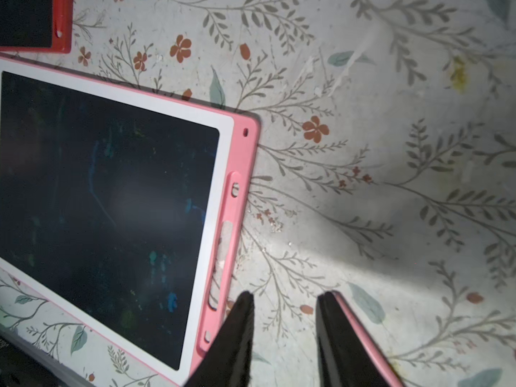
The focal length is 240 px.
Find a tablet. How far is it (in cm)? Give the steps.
Position in the image: (112, 171)
Edge pixels: (72, 316), (128, 89)
Apparent size = √((128 − 72)² + (316 − 89)²) = 234 px
True size ≈ 18.6 cm
Distance from the camera = focal length × true size / apparent size = 240 × 18.6 / 234 = 19.1 cm
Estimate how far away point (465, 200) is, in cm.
11.5
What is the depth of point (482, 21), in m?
0.108
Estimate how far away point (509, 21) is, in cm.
10.5
